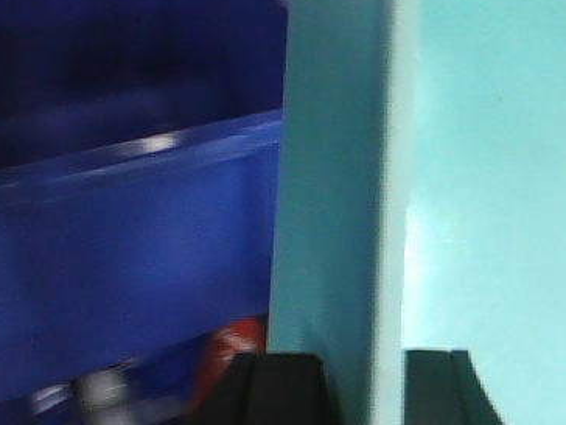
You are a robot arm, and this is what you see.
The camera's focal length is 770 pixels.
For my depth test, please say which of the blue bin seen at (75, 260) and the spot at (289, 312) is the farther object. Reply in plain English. The blue bin seen at (75, 260) is farther.
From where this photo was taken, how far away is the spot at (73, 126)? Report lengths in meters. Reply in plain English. 0.775 meters.
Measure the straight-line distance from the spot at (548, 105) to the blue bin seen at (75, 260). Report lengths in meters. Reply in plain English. My estimate is 0.337 meters.
